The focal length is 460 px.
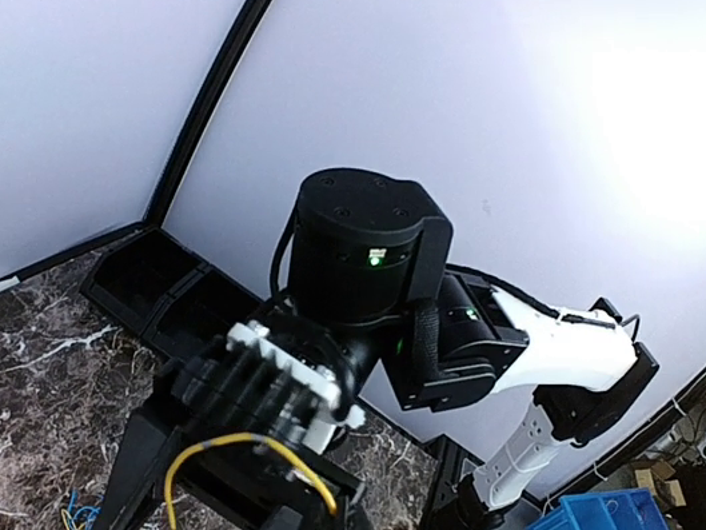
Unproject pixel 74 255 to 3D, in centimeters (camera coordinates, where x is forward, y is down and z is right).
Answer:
(67.4, -1.9, -46.9)

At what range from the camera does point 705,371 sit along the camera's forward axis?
0.634m

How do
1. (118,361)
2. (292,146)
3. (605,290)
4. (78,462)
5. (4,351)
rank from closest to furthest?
1. (78,462)
2. (4,351)
3. (118,361)
4. (605,290)
5. (292,146)

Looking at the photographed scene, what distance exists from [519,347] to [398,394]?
79 mm

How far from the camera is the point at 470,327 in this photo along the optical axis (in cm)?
25.7

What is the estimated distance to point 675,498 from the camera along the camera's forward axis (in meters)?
2.515

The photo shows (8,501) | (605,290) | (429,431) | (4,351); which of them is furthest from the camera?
(429,431)

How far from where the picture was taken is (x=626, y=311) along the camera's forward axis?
2.197 ft

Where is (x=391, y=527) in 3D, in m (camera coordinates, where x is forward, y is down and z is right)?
(0.603, 0.389, 0.062)

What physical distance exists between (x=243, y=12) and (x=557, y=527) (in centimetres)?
105.4

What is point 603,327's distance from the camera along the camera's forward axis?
1.238ft

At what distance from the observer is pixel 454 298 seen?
27.6 cm

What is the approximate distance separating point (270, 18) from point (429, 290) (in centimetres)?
66.0

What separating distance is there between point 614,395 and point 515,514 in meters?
0.535

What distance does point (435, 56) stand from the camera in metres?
0.644

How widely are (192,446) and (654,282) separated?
734mm

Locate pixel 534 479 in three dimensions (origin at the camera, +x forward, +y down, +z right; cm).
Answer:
(82.0, 43.5, 37.9)

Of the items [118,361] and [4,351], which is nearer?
[4,351]

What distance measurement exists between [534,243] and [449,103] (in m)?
0.255

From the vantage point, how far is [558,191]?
0.652m

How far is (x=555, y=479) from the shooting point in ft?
2.637

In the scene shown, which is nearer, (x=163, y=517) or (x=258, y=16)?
(x=163, y=517)

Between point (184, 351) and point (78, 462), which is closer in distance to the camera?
point (78, 462)
